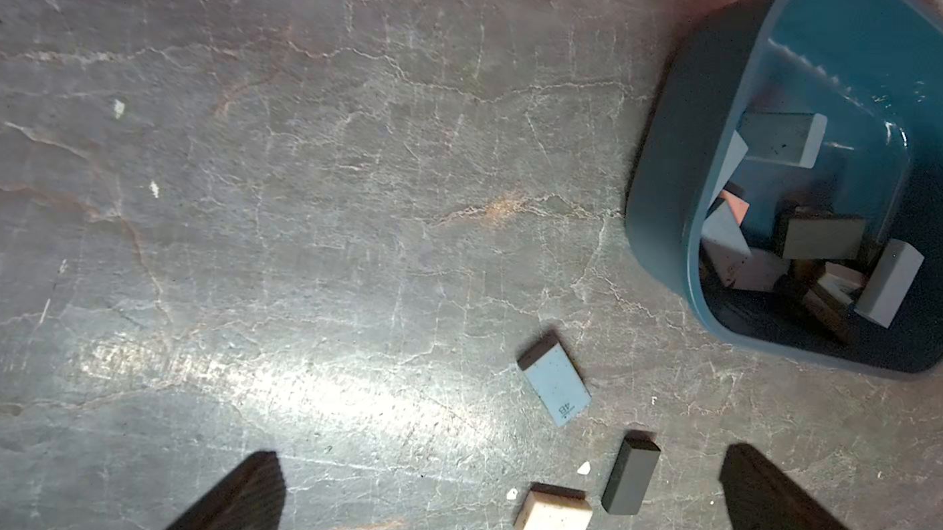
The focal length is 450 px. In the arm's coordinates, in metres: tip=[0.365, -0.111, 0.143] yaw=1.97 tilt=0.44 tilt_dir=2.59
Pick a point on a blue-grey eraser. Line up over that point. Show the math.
Blue-grey eraser: at (553, 377)
Spot straight below the gripper: (402, 270)
Offset right in the image ~ 0.077 m
Offset up in the image ~ -0.064 m
Image right, in the arm's axes = (cos(yaw), sin(yaw)) = (cos(1.97), sin(1.97)) = (-0.389, 0.921)
Image up, in the arm's axes = (-sin(yaw), cos(yaw)) = (-0.921, -0.389)
Move = offset right * image right + offset up * image up = 0.077 * (-0.389, 0.921) + (-0.064) * (-0.921, -0.389) = (0.029, 0.096) m
Goal = tip + move = (0.365, -0.111) + (0.029, 0.096) = (0.394, -0.015) m
Length of the move = sqrt(0.029**2 + 0.096**2) = 0.100 m
Lined up already (within 0.02 m)? 0.100 >= 0.02, so no
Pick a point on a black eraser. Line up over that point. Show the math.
Black eraser: at (637, 456)
Spot straight below the gripper: (402, 270)
Offset right in the image ~ 0.138 m
Offset up in the image ~ -0.129 m
Image right, in the arm's axes = (cos(yaw), sin(yaw)) = (cos(1.97), sin(1.97)) = (-0.389, 0.921)
Image up, in the arm's axes = (-sin(yaw), cos(yaw)) = (-0.921, -0.389)
Move = offset right * image right + offset up * image up = 0.138 * (-0.389, 0.921) + (-0.129) * (-0.921, -0.389) = (0.065, 0.177) m
Goal = tip + move = (0.365, -0.111) + (0.065, 0.177) = (0.430, 0.066) m
Length of the move = sqrt(0.065**2 + 0.177**2) = 0.189 m
Lined up already (within 0.02 m)? 0.189 >= 0.02, so no
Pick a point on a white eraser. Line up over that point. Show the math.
White eraser: at (553, 520)
Spot straight below the gripper: (402, 270)
Offset right in the image ~ 0.080 m
Offset up in the image ~ -0.153 m
Image right, in the arm's axes = (cos(yaw), sin(yaw)) = (cos(1.97), sin(1.97)) = (-0.389, 0.921)
Image up, in the arm's axes = (-sin(yaw), cos(yaw)) = (-0.921, -0.389)
Move = offset right * image right + offset up * image up = 0.080 * (-0.389, 0.921) + (-0.153) * (-0.921, -0.389) = (0.110, 0.133) m
Goal = tip + move = (0.365, -0.111) + (0.110, 0.133) = (0.475, 0.022) m
Length of the move = sqrt(0.110**2 + 0.133**2) = 0.173 m
Lined up already (within 0.02 m)? 0.173 >= 0.02, so no
